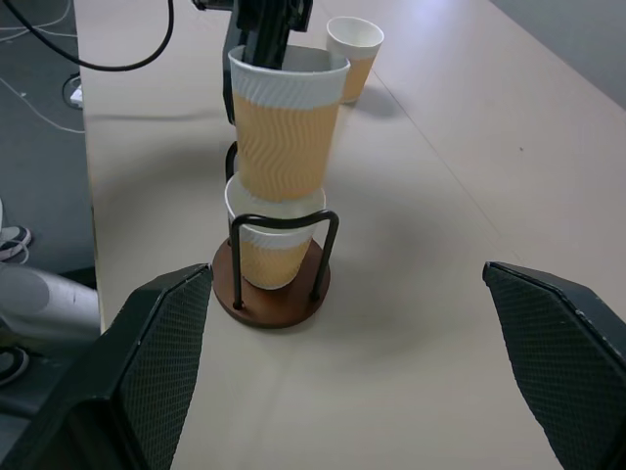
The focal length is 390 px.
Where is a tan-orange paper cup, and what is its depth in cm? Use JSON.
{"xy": [286, 108], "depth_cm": 19.2}
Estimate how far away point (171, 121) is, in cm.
43.7
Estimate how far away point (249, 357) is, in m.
0.29
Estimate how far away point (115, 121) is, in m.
0.43
